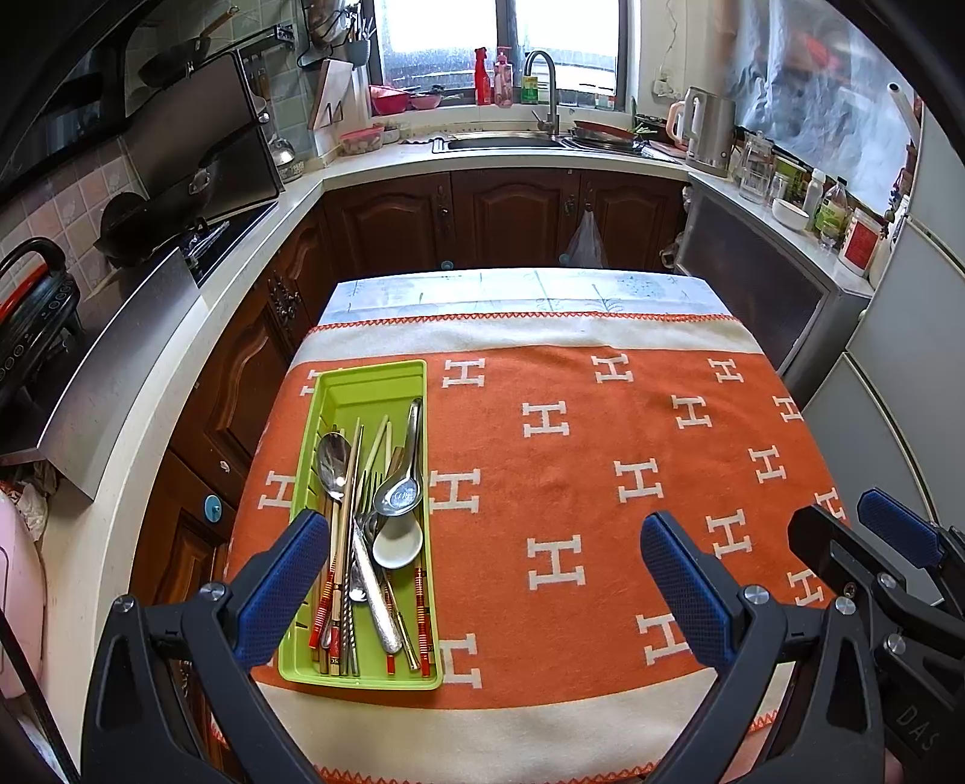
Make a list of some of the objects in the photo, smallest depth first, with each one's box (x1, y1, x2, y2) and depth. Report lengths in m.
- wooden chopstick: [309, 499, 341, 650]; 0.250 m
- metal fork: [349, 475, 376, 604]; 0.261 m
- white bowl: [373, 512, 423, 569]; 0.285 m
- wooden chopstick: [329, 421, 364, 675]; 0.298 m
- metal spoon: [373, 397, 422, 517]; 0.301 m
- metal spoon: [316, 431, 351, 502]; 0.329 m
- orange tablecloth: [227, 314, 840, 782]; 0.366 m
- green plastic tray: [278, 360, 442, 690]; 0.397 m
- clear plastic bag: [560, 210, 609, 269]; 1.019 m
- metal faucet: [524, 49, 560, 137]; 1.069 m

